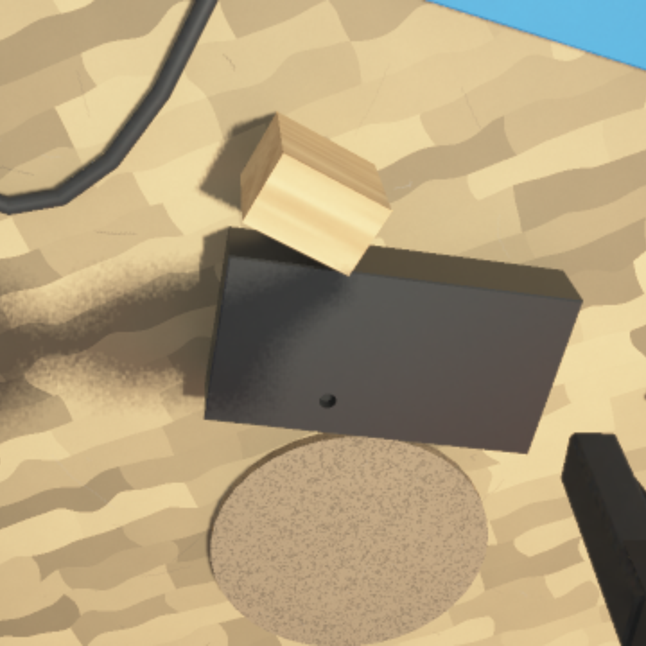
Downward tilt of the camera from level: 60 degrees
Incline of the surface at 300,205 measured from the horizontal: 0 degrees
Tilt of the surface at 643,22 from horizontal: 0 degrees
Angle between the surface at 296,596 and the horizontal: 0 degrees
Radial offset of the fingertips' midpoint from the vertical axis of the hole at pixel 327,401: 6 cm
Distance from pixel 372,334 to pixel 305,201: 5 cm
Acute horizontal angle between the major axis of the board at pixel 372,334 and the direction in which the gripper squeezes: 8 degrees
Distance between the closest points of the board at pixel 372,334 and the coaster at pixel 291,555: 1 cm
